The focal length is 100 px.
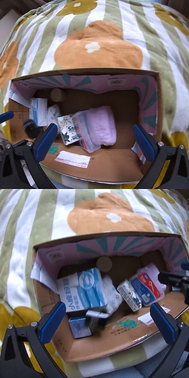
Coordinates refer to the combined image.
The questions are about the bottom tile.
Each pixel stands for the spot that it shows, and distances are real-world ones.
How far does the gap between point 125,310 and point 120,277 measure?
2.92 inches

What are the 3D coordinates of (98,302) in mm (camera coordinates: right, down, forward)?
(7, 34, 173)

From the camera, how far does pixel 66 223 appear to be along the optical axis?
222mm

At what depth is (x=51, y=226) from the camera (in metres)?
0.220

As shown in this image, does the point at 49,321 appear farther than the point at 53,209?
No

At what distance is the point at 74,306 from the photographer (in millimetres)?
183

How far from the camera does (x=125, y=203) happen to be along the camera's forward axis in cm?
22.0

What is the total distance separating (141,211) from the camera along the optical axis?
0.702ft

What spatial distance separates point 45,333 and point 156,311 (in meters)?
0.111

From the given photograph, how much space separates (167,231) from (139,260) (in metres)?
0.145

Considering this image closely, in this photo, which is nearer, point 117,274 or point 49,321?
point 49,321

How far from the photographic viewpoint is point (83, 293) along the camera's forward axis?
18.1 cm

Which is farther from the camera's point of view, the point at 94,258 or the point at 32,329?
the point at 94,258

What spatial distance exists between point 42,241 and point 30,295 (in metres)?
0.138

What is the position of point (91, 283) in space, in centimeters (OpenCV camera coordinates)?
(-0.5, 0.0, 17.8)

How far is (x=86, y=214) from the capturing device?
226mm

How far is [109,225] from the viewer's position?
0.217 m

